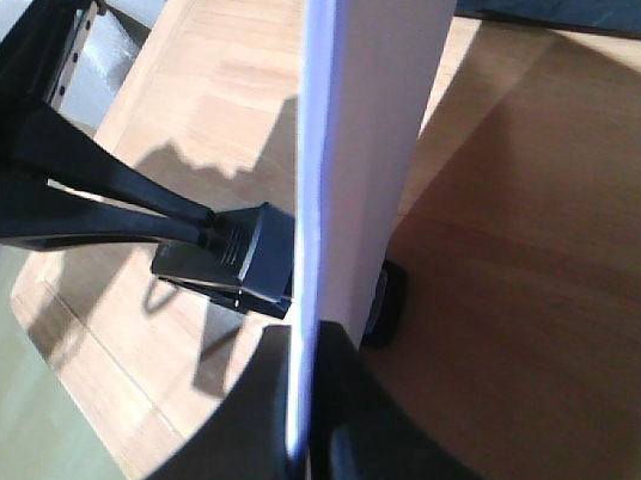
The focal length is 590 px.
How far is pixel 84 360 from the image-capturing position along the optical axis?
0.40 meters

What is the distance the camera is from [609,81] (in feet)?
0.78

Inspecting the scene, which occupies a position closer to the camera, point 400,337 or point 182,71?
point 400,337

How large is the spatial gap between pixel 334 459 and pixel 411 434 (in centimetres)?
1.1

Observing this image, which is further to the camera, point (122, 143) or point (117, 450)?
point (122, 143)

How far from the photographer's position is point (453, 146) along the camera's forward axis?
0.891ft

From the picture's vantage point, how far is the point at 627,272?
0.21m

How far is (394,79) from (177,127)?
1.019 feet

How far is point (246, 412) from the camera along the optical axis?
83mm

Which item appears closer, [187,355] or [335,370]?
[335,370]

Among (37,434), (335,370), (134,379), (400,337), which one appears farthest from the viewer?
(37,434)

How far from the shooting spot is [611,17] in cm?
24.8

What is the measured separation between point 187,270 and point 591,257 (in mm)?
159

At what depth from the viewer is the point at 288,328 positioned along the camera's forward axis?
0.11 meters

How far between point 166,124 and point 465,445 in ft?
1.05

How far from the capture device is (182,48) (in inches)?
18.39

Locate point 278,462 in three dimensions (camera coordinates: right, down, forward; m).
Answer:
(-0.005, 0.026, 0.072)

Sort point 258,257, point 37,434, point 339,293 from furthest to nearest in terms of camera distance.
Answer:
point 37,434, point 258,257, point 339,293

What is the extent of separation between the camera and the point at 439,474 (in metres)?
0.07

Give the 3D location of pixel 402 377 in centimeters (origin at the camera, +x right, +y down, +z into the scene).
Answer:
(3.4, 5.8, 25.2)

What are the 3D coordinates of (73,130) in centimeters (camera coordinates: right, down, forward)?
(-8.9, -3.9, 21.1)

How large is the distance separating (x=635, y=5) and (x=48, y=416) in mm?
1838

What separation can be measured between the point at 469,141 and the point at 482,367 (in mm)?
100
